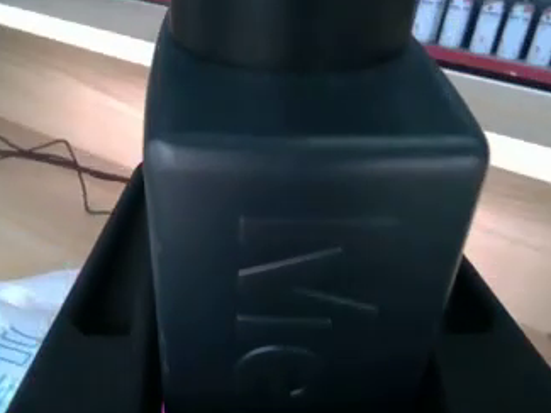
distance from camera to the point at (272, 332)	2.7 inches.
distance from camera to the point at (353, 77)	2.6 inches.
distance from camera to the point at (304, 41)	2.5 inches.
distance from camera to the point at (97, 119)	24.6 inches.
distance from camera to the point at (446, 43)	73.5 inches.
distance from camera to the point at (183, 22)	2.7 inches.
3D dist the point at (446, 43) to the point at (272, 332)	77.2 inches.
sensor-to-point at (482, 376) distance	3.0 inches.
